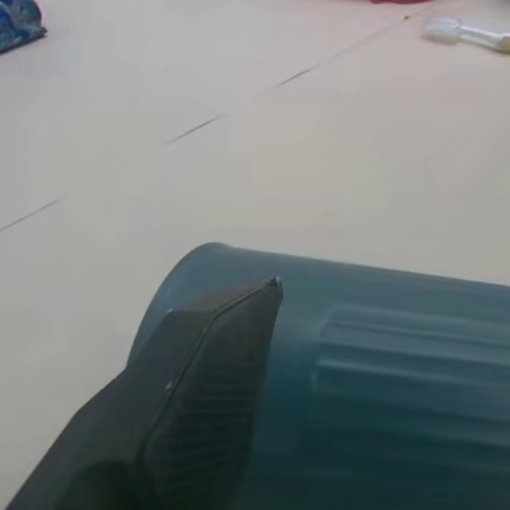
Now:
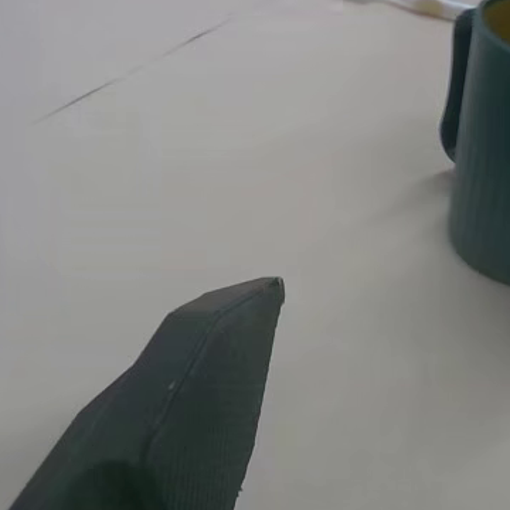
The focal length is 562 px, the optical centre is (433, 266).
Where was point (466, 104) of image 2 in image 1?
moved
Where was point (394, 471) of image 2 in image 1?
hidden
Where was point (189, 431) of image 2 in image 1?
on the gripper
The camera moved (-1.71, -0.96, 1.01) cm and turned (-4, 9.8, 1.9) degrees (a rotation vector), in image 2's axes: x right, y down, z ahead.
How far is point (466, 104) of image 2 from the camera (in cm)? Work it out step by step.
Match in image 1: it moved, so can't triangulate
Depth by eye ≈ 19.8 cm
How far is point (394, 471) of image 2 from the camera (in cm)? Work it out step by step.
Match in image 1: hidden, so can't triangulate
Depth by eye ≈ 15.7 cm
